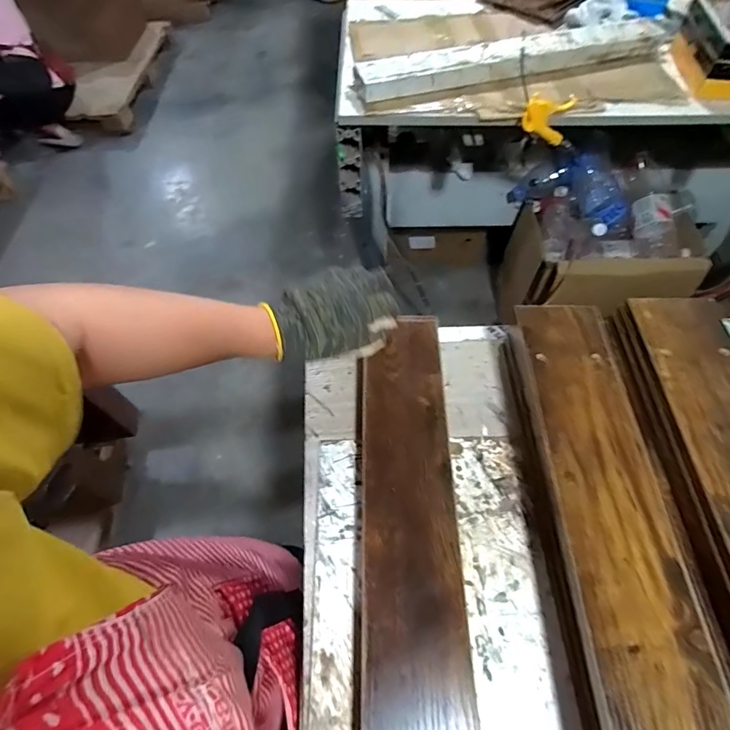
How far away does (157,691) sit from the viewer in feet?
0.581

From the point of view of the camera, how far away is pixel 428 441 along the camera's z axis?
0.429 metres

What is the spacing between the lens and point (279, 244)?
225.2 cm

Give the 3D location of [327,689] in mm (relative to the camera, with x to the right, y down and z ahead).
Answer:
(-31, 266, 358)

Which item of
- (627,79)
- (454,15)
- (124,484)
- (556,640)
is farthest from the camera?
(124,484)

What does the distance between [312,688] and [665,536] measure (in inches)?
12.28

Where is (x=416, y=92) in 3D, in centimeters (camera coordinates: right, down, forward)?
(10.5, -55.7, 89.3)

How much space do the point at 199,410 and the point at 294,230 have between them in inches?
43.22

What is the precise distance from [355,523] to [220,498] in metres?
1.078

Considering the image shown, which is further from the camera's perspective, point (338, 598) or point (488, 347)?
point (488, 347)

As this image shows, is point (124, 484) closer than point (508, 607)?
No

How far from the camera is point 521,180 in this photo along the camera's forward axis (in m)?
1.369

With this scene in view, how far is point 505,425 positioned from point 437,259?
4.935ft

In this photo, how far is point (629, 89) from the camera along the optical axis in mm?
894

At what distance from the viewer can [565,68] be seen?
3.076ft

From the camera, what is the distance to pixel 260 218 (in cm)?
222.4

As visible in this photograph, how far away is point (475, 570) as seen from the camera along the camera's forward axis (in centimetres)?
40.6

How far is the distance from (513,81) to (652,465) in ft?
2.770

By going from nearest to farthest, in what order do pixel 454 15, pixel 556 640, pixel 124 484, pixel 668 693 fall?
pixel 668 693, pixel 556 640, pixel 454 15, pixel 124 484

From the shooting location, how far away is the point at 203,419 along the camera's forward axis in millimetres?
1510

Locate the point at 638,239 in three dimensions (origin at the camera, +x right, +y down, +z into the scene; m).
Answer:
(0.780, -0.358, 1.245)

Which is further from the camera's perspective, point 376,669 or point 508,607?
point 508,607

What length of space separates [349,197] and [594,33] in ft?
2.030
